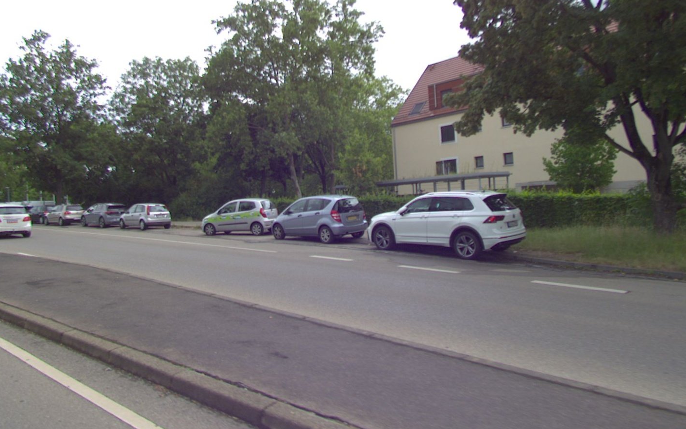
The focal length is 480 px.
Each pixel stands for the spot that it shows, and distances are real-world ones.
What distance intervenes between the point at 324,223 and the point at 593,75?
9013 mm

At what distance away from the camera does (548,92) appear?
43.5 ft

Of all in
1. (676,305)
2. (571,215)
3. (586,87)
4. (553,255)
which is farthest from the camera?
(571,215)

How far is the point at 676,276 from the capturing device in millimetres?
9763

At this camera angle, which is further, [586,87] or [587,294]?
[586,87]

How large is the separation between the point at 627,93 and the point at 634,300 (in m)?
5.83

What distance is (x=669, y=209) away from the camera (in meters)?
13.1

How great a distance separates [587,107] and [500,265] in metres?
4.58

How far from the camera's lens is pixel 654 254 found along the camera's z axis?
1126cm

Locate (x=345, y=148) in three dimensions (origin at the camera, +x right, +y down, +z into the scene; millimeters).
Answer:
(153, -5206, 39034)

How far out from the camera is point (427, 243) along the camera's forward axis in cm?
1325

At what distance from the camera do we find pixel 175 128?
133 feet

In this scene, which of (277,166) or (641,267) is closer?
(641,267)

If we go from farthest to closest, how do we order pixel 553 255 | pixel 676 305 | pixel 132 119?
pixel 132 119
pixel 553 255
pixel 676 305

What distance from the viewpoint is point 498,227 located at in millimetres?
12080

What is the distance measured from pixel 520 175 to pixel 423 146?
29.5ft

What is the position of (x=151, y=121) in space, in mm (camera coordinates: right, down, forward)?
(-16458, -7710, 40013)

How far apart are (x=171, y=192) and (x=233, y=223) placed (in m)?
25.4

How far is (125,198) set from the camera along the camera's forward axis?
46.3 metres

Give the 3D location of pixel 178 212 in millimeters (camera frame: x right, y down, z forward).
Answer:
(-13470, -196, 38777)

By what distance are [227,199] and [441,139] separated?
62.1ft

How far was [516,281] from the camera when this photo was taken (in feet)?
30.8

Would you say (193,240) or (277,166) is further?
(277,166)
